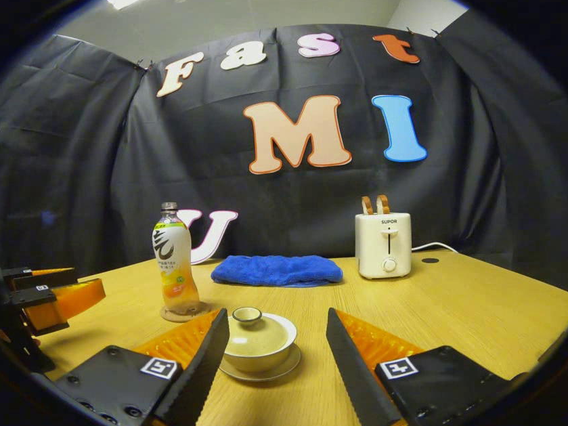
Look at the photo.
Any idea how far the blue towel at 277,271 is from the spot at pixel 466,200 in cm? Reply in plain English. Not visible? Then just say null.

About 71.6 centimetres, straight-line.

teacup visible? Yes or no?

Yes.

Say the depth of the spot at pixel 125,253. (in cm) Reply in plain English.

Close to 93.3 centimetres.

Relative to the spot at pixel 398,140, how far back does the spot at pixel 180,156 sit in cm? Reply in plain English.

It's 22.3 centimetres deeper.

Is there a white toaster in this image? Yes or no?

Yes.

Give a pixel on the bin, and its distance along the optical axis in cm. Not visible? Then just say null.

null

